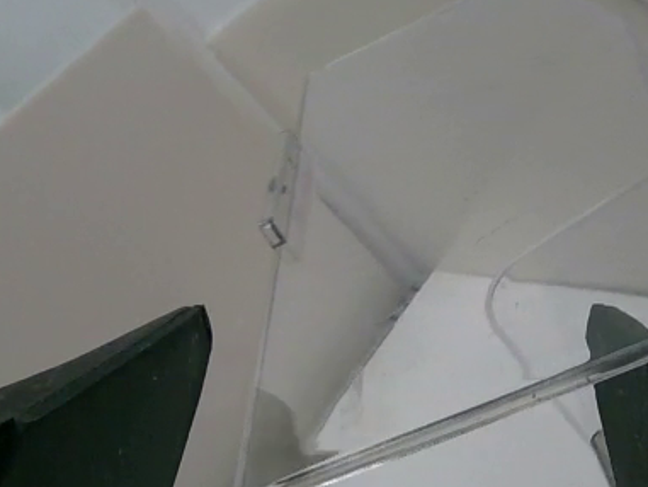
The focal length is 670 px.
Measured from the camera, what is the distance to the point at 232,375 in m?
0.948

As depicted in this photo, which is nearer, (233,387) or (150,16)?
(150,16)

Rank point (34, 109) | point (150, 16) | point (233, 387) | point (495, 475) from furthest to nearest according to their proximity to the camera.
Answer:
point (233, 387) > point (150, 16) > point (34, 109) > point (495, 475)

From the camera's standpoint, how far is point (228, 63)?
917 mm

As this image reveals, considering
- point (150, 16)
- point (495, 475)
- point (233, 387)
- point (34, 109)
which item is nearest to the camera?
point (495, 475)

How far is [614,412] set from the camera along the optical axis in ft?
0.405

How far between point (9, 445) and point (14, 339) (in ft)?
2.627

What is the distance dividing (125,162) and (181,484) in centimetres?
42.6

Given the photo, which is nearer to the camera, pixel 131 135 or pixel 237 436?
pixel 131 135

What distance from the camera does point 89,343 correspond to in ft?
2.815

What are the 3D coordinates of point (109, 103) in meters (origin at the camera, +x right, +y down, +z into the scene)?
(-0.259, -0.172, 0.861)

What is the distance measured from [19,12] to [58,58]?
95mm

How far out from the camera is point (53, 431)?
0.095 metres

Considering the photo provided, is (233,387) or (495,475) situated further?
(233,387)

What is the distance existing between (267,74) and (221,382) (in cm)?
41.7

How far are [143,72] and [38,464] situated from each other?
2.774 feet

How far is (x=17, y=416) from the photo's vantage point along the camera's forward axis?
0.092 meters

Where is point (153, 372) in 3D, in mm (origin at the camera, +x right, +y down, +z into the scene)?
(-30, 23, 127)

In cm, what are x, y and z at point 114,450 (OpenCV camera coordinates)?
(-3.3, 3.3, 11.2)

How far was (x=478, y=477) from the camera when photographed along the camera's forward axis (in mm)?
698

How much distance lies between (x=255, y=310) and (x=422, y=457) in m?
0.321

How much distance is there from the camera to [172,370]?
137 mm

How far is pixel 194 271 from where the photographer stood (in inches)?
36.20
